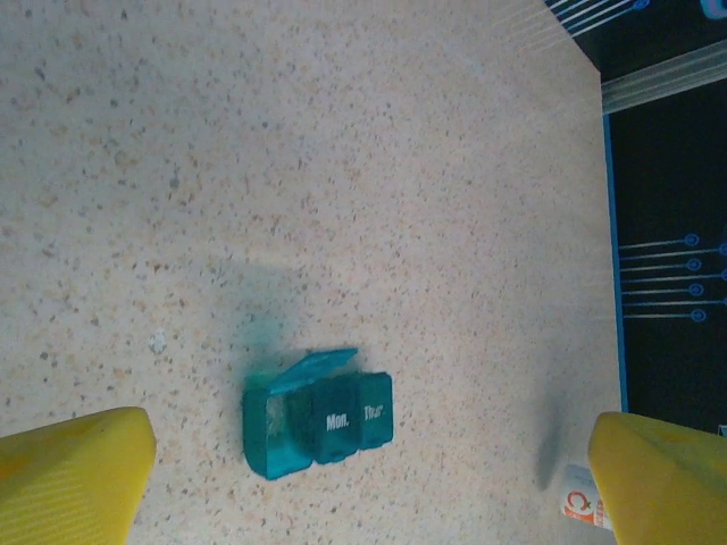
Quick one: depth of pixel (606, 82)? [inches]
28.0 inches

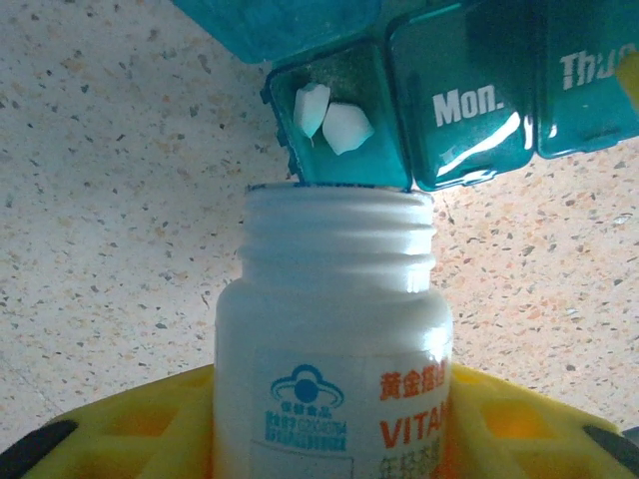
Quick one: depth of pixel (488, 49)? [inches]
3.1 inches

